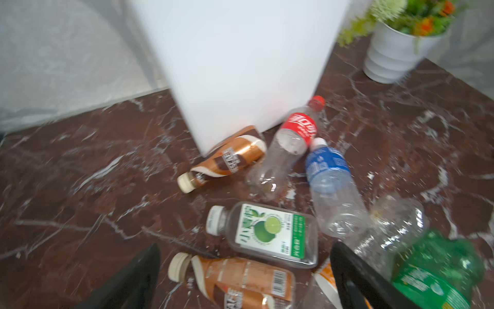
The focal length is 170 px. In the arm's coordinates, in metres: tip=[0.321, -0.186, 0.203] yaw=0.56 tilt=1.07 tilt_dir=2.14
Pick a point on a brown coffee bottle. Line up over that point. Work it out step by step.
Brown coffee bottle: at (240, 281)
Going straight down, the gripper lands at: (247, 269)
Error right in the picture ≈ -0.007 m
Error up in the picture ≈ -0.011 m
Picture right, in the arm's axes = (cos(yaw), sin(yaw)) = (cos(0.56), sin(0.56)) = (0.847, 0.531)
Picture up, in the arm's axes = (-sin(yaw), cos(yaw)) = (-0.531, 0.847)
Move = error right × picture right + error up × picture up = -0.007 × (0.847, 0.531) + (-0.011) × (-0.531, 0.847) = (0.000, -0.013) m
New position = tip + move = (0.321, -0.186) + (0.000, -0.013) = (0.321, -0.199) m
Length of the move = √(0.000² + (-0.013)²) = 0.013 m
Lined up to begin with (within 0.02 m)? 0.013 < 0.02, so yes
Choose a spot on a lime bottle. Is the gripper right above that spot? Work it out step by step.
Lime bottle: at (269, 235)
Going straight down, the gripper lands at: (247, 269)
Error right in the picture ≈ 0.032 m
Error up in the picture ≈ 0.038 m
Picture right, in the arm's axes = (cos(yaw), sin(yaw)) = (cos(0.56), sin(0.56)) = (0.847, 0.531)
Picture up, in the arm's axes = (-sin(yaw), cos(yaw)) = (-0.531, 0.847)
Move = error right × picture right + error up × picture up = 0.032 × (0.847, 0.531) + 0.038 × (-0.531, 0.847) = (0.007, 0.049) m
New position = tip + move = (0.321, -0.186) + (0.007, 0.049) = (0.328, -0.137) m
Length of the move = √(0.007² + 0.049²) = 0.049 m
Lined up (within 0.02 m)? 0.049 ≥ 0.02, so no
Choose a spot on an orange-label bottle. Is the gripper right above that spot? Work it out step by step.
Orange-label bottle: at (325, 278)
Going straight down, the gripper lands at: (247, 269)
Error right in the picture ≈ 0.098 m
Error up in the picture ≈ -0.009 m
Picture right, in the arm's axes = (cos(yaw), sin(yaw)) = (cos(0.56), sin(0.56)) = (0.847, 0.531)
Picture up, in the arm's axes = (-sin(yaw), cos(yaw)) = (-0.531, 0.847)
Move = error right × picture right + error up × picture up = 0.098 × (0.847, 0.531) + (-0.009) × (-0.531, 0.847) = (0.088, 0.044) m
New position = tip + move = (0.321, -0.186) + (0.088, 0.044) = (0.409, -0.142) m
Length of the move = √(0.088² + 0.044²) = 0.098 m
Lined up (within 0.02 m)? 0.098 ≥ 0.02, so no
